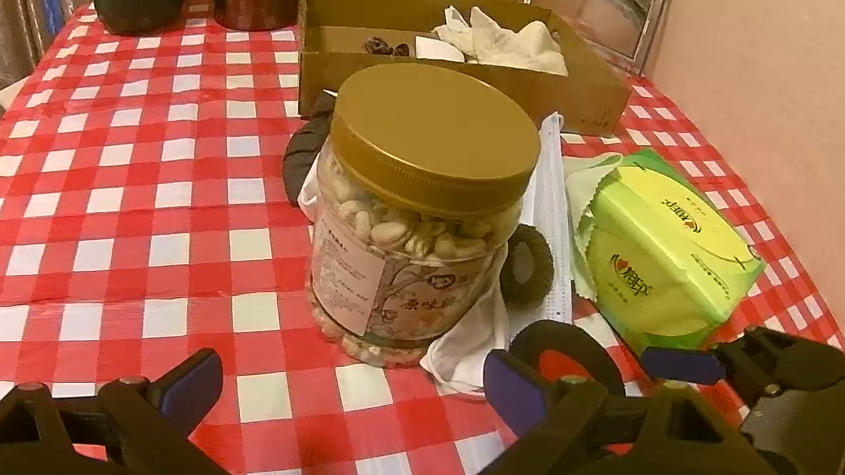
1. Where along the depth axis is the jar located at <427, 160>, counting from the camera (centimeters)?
Somewhere near 17.0 centimeters.
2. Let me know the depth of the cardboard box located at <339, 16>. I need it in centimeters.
About 53.1 centimeters.
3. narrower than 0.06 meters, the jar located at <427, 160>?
No.
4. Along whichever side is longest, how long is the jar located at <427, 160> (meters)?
About 0.161 meters, I think.
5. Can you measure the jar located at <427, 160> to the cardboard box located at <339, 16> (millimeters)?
It comes to 441 millimeters.
